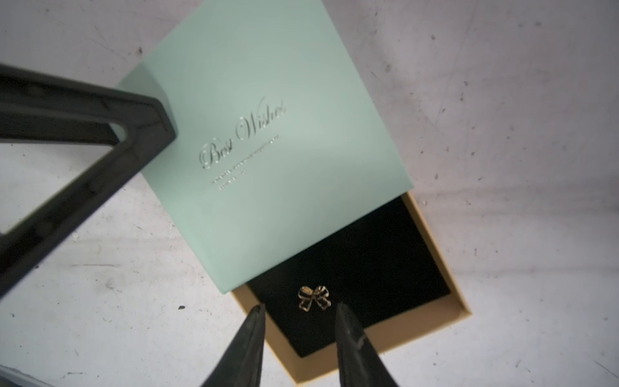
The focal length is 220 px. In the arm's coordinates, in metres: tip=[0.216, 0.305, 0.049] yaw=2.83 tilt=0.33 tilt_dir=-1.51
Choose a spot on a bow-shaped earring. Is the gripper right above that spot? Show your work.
Bow-shaped earring: at (308, 294)
Where the gripper would land: (310, 277)
Offset right in the picture ≈ -0.001 m
Offset up in the picture ≈ -0.011 m
Picture right, in the arm's axes = (cos(yaw), sin(yaw)) = (cos(2.83), sin(2.83)) = (-0.952, 0.307)
Picture up, in the arm's axes = (-sin(yaw), cos(yaw)) = (-0.307, -0.952)
Move = offset right × picture right + offset up × picture up = -0.001 × (-0.952, 0.307) + (-0.011) × (-0.307, -0.952) = (0.004, 0.010) m
Target = tip + move = (0.216, 0.305) + (0.004, 0.010) = (0.220, 0.315) m
Length of the move = √(0.004² + 0.010²) = 0.011 m
Lined up (within 0.02 m)? 0.011 < 0.02, so yes
